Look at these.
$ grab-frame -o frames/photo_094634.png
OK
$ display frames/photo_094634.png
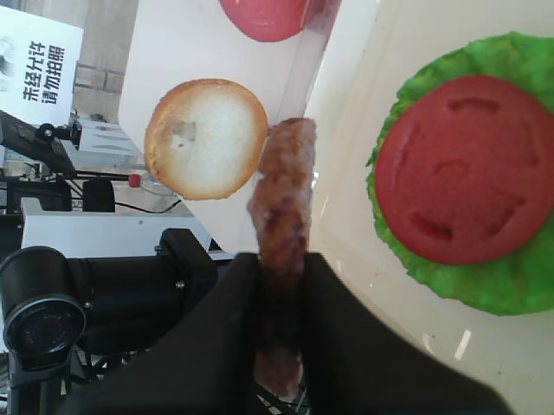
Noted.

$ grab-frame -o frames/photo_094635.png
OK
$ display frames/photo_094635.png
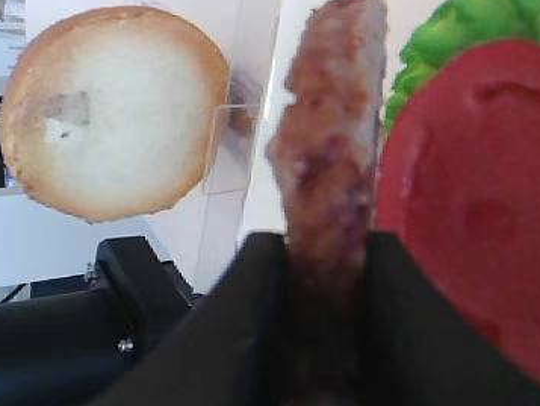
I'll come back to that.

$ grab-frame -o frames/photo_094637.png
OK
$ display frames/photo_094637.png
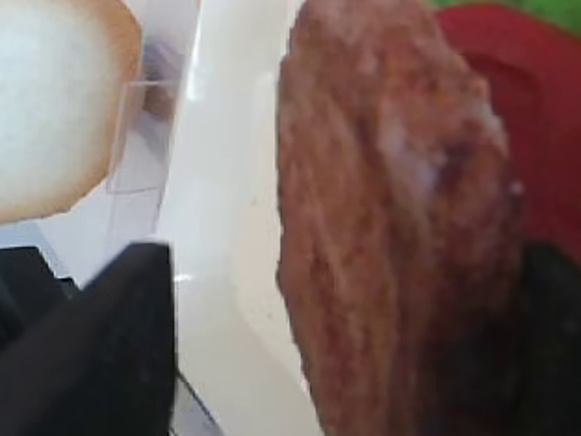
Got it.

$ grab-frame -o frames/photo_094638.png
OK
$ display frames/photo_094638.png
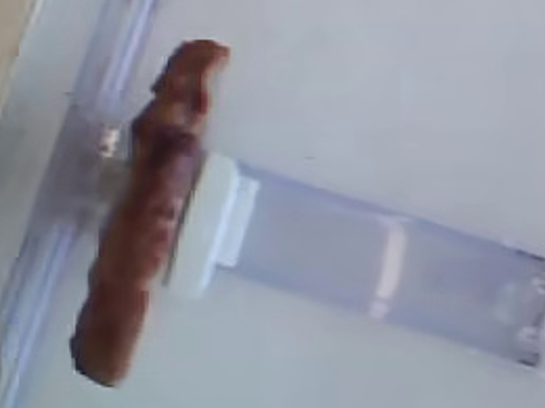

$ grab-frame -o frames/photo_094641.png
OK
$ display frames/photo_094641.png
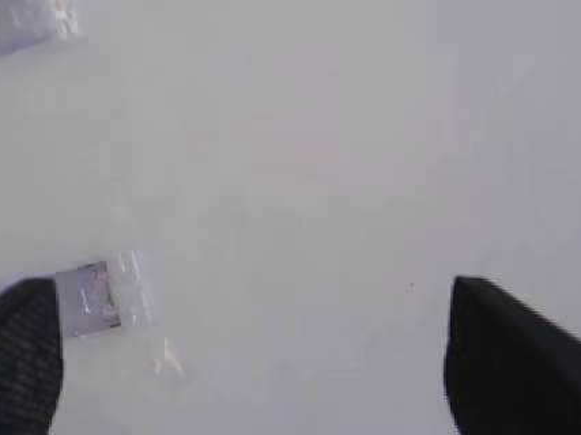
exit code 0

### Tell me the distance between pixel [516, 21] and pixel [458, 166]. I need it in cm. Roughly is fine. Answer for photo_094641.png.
8 cm

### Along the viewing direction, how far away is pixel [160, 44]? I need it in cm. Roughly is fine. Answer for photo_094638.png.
32 cm

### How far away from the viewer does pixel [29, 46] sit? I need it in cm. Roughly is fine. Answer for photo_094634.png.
243 cm

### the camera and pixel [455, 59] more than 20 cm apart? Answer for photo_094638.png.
yes

